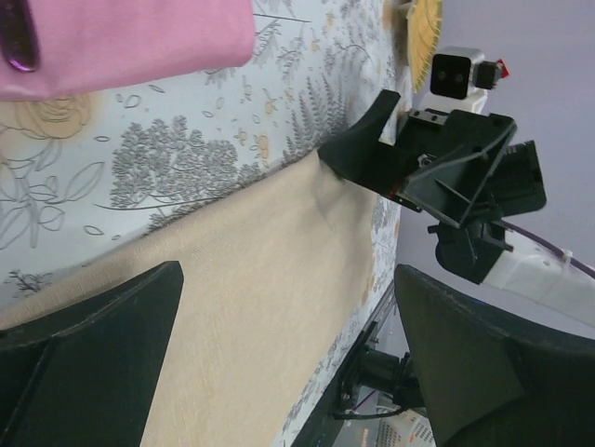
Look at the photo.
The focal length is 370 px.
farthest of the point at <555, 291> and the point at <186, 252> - the point at <555, 291>
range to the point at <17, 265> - 12.4 centimeters
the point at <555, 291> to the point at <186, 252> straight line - 40.2 centimeters
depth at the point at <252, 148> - 24.0 centimeters
